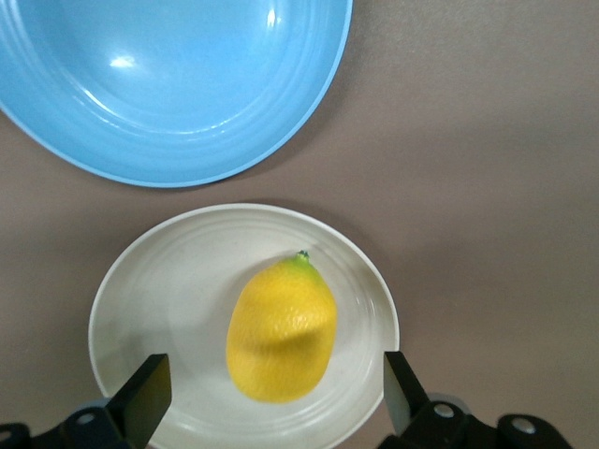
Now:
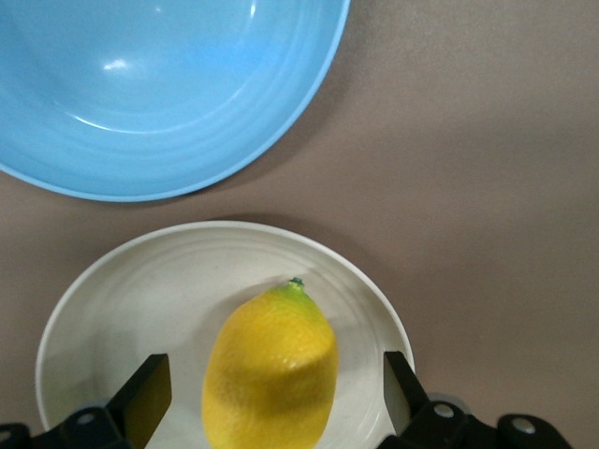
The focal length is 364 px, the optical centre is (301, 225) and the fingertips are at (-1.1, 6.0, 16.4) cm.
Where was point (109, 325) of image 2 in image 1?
[145, 291]
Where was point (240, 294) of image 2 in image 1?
[255, 265]
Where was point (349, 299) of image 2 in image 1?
[346, 271]
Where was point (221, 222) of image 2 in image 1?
[239, 204]
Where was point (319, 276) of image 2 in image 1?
[321, 251]
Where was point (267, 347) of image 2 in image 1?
[279, 306]
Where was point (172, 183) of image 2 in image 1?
[200, 173]
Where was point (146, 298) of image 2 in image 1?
[176, 269]
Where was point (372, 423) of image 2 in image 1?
[363, 375]
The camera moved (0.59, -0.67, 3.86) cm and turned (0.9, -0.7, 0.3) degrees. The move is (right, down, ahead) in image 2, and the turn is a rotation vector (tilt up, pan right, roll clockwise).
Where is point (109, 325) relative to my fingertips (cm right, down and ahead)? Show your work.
In image 1: (145, 291)
Lens distortion: small
With the camera's turn undone = (145, 291) rotated by (-0.9, 0.7, -0.3) degrees = (150, 297)
Shift in x = 150 - 109 = 41 px
Pixels from centre = 150 - 301 = -151 px
Depth = (focal length × move right - pixels from centre × move ahead) / shift = (364 × 0.59 - (-151) × 3.86) / 41 = (214.76 - (-582.86)) / 41 = 797.62 / 41 = 19.5 cm
Right of the camera ≈ -10.5 cm
Down from the camera ≈ 5.4 cm
Offset = (right, down, depth) - fingertips = (-10.5, 5.4, 19.5) - (-1.1, 6.0, 16.4) = (-9.4, -0.6, 3.1) cm
If I closed now, would that point be between the fingertips? no
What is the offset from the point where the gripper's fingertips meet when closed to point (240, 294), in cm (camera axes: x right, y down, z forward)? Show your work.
In image 1: (255, 265)
Lens distortion: small
With the camera's turn undone = (255, 265) rotated by (-0.9, 0.7, -0.3) degrees = (260, 271)
Shift in y = 271 - 294 = -23 px
Pixels from centre = 271 - 225 = 46 px
Depth = (focal length × move down - pixels from centre × move ahead) / shift = (364 × (-0.67) - 46 × 3.86) / (-23) = (-243.88 - 177.56) / (-23) = -421.44 / (-23) = 18.3 cm
Right of the camera = (x - centre x) × depth / focal length = (240 - 301) × 18.3 / 364 = -3.1 cm
Down from the camera = (y - centre y) × depth / focal length = (294 - 225) × 18.3 / 364 = 3.5 cm
Offset = (right, down, depth) - fingertips = (-3.1, 3.5, 18.3) - (-1.1, 6.0, 16.4) = (-2.0, -2.5, 1.9) cm
If I closed now, would that point be between the fingertips? no
